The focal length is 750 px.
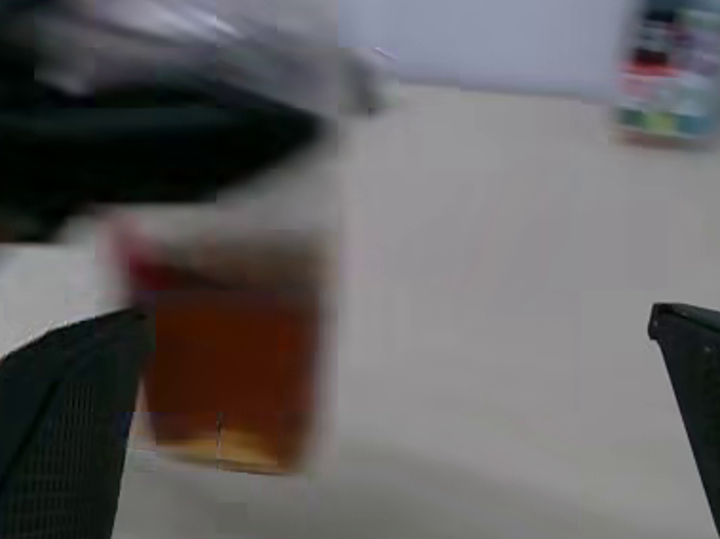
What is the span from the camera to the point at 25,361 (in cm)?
7.7

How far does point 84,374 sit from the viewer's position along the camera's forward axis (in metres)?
0.08

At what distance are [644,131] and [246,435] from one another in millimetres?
462

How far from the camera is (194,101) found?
0.14 m

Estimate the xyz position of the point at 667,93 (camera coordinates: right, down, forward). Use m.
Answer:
(0.224, -0.128, 0.549)

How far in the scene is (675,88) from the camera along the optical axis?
0.55 meters

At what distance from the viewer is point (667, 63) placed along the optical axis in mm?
547

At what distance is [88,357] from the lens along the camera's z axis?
0.08m

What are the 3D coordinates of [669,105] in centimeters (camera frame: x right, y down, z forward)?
(22.6, -12.0, 55.1)

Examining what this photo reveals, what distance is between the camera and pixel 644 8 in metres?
0.55

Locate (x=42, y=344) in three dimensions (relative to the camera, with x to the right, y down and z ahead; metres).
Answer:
(-0.036, 0.008, 0.082)

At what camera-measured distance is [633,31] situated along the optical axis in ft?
1.82

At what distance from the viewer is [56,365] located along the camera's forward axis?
0.08m
